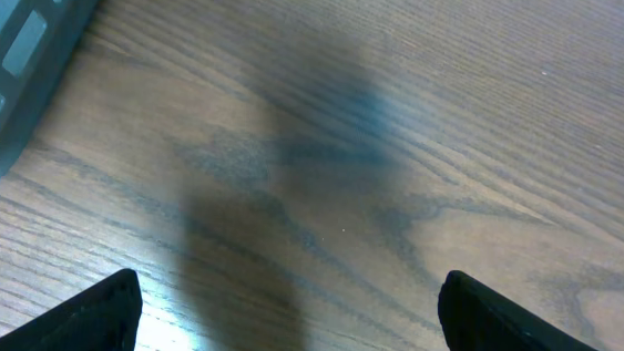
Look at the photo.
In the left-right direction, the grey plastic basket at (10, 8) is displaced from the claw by 10.1 centimeters left.
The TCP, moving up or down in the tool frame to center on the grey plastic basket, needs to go 6.6 centimeters up.
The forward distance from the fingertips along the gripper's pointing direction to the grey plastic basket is 7.2 centimeters.
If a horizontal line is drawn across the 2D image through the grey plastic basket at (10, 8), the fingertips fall below it.
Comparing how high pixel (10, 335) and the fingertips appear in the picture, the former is lower.
